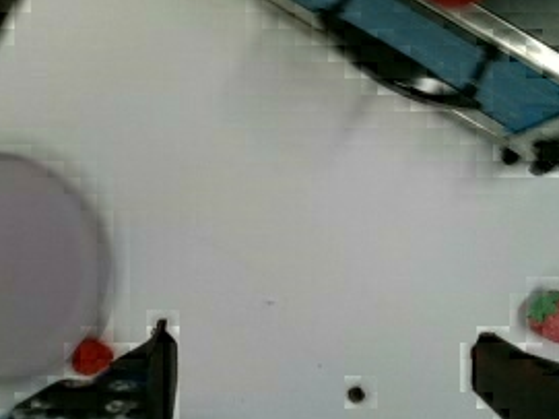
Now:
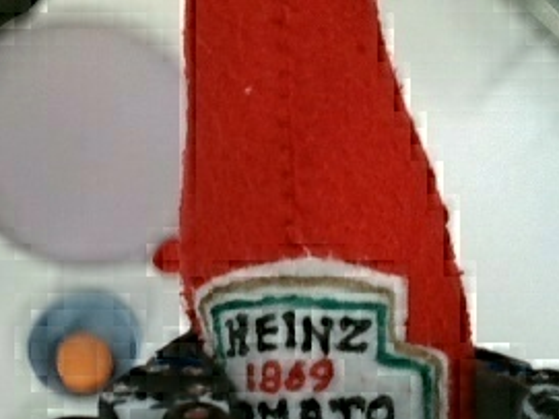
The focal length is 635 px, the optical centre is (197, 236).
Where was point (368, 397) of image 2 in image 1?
out of view
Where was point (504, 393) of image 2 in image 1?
on the gripper
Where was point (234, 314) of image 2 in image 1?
moved
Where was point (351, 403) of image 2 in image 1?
out of view
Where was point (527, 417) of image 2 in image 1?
on the gripper
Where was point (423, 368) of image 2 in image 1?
out of view
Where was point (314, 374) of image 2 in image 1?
out of view
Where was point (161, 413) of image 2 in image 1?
on the gripper
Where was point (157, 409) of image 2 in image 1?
on the gripper
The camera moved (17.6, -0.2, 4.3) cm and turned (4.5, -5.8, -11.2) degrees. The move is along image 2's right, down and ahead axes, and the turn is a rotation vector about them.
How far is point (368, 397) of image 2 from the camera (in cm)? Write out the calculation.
Same point in image 1: out of view, so can't triangulate
Depth ≈ 13.2 cm
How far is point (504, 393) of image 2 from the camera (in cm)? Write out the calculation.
Same point in image 1: it moves with the camera, so can't triangulate
Depth ≈ 12.7 cm
